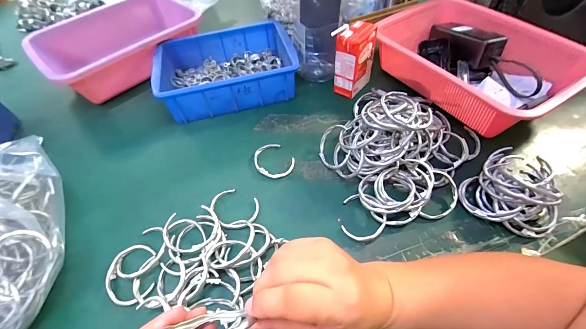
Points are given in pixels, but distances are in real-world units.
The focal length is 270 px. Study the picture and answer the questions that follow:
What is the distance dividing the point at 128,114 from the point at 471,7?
67.5 cm

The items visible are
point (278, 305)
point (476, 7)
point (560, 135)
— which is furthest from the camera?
point (476, 7)

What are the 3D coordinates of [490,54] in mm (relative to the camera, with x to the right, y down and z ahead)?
(325, -180, 442)

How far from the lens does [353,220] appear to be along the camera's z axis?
13.90 inches

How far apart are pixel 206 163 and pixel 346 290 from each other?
1.033 feet

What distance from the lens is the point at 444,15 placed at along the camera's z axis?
536mm

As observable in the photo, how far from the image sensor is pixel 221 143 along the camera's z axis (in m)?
0.451

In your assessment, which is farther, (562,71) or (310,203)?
(562,71)

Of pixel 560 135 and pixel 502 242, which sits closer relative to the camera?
pixel 502 242

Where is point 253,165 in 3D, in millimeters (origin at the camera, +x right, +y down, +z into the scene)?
(-60, 2, 414)

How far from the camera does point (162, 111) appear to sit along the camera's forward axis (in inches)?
19.61

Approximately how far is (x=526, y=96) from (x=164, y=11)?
74.9 centimetres

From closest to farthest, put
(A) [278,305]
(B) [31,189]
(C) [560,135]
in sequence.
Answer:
(A) [278,305]
(B) [31,189]
(C) [560,135]

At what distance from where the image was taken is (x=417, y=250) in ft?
1.061

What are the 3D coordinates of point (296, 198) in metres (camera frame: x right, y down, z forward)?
(0.005, 0.047, 0.378)

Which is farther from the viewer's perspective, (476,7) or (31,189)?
(476,7)

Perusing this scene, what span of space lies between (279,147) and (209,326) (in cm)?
27.1

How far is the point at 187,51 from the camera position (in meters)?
0.537

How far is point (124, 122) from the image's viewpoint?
19.32 inches

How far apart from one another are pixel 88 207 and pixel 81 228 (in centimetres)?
3.3

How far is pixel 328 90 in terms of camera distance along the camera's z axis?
519 mm

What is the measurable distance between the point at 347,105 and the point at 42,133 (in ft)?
1.767

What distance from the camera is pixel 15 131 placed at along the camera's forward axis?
1.627 feet
